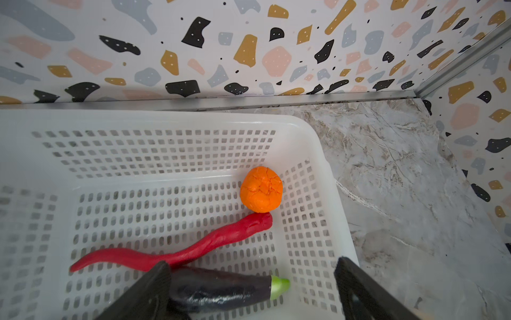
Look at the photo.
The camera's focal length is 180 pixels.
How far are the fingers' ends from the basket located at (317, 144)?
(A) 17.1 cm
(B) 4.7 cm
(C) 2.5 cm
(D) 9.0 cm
(A) 17.1 cm
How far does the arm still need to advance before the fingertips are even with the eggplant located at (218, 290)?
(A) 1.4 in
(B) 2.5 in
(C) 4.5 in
(B) 2.5 in
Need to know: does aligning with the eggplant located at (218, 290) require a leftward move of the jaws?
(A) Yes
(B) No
(A) Yes
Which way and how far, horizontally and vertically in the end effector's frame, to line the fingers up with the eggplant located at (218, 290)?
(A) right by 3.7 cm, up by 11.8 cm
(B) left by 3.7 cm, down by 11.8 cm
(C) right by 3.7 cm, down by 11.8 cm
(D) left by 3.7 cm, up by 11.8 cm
(B) left by 3.7 cm, down by 11.8 cm
